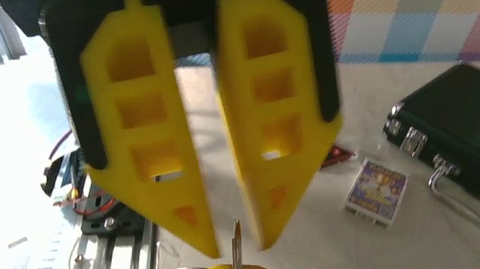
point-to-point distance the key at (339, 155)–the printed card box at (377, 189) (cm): 8
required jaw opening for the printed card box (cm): 6
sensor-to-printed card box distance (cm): 47
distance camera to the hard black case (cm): 48
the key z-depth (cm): 53
